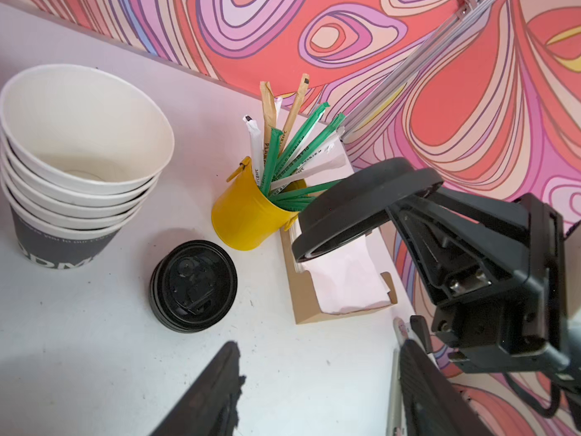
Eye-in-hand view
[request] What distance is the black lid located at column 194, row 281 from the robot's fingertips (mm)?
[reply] 269 mm.
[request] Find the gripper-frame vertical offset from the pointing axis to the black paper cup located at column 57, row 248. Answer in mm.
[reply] Down 45 mm.
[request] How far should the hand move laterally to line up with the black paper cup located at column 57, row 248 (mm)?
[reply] Left 207 mm.
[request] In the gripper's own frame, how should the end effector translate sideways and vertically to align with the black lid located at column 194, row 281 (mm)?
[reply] Left 142 mm and down 135 mm.
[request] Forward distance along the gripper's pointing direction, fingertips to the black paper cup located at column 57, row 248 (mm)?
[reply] 119 mm.
